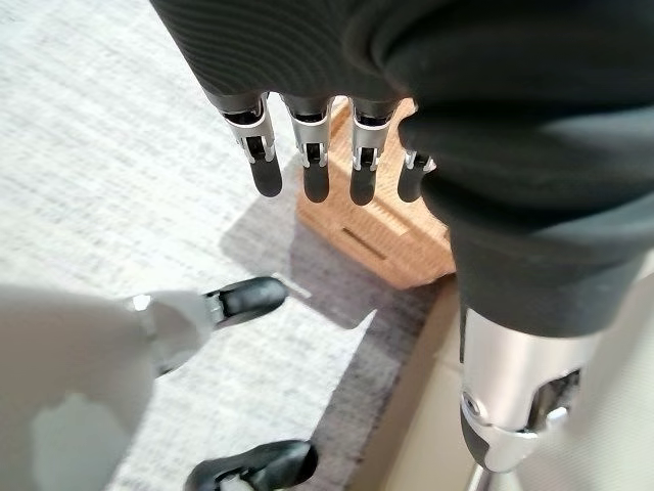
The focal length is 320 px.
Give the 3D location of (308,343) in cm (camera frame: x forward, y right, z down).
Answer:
(56.2, -4.7, 14.4)

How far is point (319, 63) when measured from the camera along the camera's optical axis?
69 millimetres

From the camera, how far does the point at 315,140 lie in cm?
15.2

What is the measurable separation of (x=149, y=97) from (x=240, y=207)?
262 mm

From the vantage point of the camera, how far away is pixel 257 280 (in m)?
0.544

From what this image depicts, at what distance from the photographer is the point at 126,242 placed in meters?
0.527

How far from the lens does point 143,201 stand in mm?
546

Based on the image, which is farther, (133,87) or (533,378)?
(133,87)

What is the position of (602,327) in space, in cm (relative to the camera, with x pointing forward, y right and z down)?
(5.7, 4.8, 1.2)

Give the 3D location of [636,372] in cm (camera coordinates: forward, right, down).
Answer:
(29.5, 28.4, 10.4)

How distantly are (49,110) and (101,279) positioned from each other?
312 mm

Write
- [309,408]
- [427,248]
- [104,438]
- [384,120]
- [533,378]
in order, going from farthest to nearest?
1. [309,408]
2. [427,248]
3. [104,438]
4. [384,120]
5. [533,378]

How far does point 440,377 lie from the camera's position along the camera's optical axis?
0.385m

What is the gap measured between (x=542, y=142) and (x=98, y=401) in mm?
252

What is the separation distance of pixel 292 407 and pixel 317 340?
0.118 m

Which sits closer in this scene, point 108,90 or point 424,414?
point 424,414

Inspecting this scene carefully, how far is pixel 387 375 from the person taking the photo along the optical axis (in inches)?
23.00

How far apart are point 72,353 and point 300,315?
39.7 centimetres

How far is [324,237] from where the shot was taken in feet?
1.995

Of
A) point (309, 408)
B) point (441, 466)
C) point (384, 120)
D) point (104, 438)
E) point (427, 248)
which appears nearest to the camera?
point (384, 120)

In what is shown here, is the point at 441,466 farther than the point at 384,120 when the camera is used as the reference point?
Yes

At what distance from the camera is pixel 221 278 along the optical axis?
55.1 centimetres

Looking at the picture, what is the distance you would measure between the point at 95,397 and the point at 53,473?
4.3 centimetres
